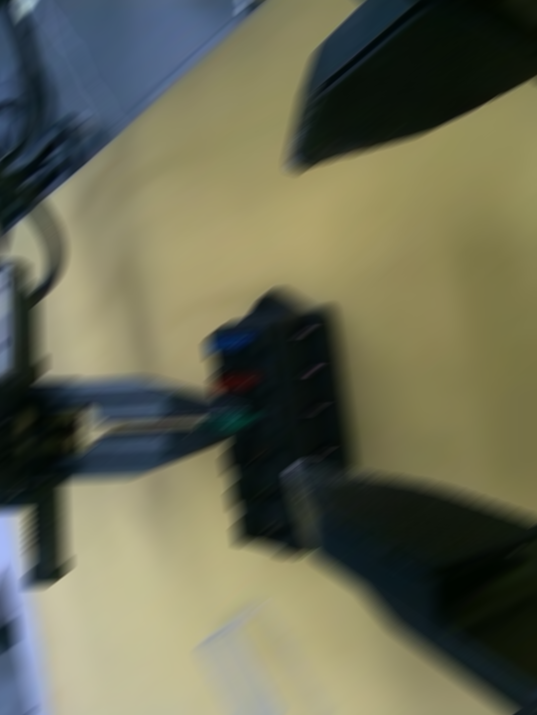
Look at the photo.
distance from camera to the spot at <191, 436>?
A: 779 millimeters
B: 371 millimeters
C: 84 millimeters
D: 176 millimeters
D
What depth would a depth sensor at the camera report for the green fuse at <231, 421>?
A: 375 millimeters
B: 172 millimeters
B
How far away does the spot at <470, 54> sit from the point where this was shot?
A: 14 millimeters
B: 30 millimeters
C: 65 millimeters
C
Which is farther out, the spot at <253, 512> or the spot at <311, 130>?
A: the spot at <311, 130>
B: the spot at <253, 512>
B
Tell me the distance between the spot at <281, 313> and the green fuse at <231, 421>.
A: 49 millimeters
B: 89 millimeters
A
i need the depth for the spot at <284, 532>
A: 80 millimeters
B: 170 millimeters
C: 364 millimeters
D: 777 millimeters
B
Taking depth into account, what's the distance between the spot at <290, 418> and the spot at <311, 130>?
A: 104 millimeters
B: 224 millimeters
A
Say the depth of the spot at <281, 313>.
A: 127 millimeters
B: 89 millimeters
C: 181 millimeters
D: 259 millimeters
C
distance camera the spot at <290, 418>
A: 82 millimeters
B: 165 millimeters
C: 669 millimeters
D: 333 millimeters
B
